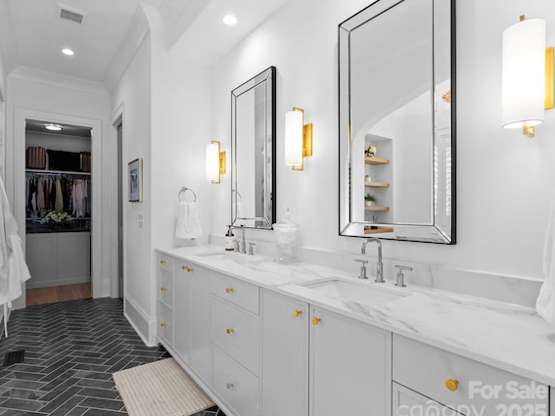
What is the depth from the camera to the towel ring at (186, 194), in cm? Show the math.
Opposite edges: (178, 194), (196, 194)
True size across the view ≈ 17.6 cm
Size in the image = 196 − 178 = 18 px
Focal length ≈ 340 px
Depth = focal length × true size / size in the image = 340 × 17.6 / 18 = 332.4 cm
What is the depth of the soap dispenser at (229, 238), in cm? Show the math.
Opposite edges: (230, 225), (230, 251)
True size across the view ≈ 22.7 cm
Size in the image = 251 − 225 = 26 px
Depth = focal length × true size / size in the image = 340 × 22.7 / 26 = 296.8 cm
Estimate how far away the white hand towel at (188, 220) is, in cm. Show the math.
Opposite edges: (188, 201), (188, 239)
True size across the view ≈ 35.5 cm
Size in the image = 239 − 201 = 38 px
Depth = focal length × true size / size in the image = 340 × 35.5 / 38 = 317.6 cm
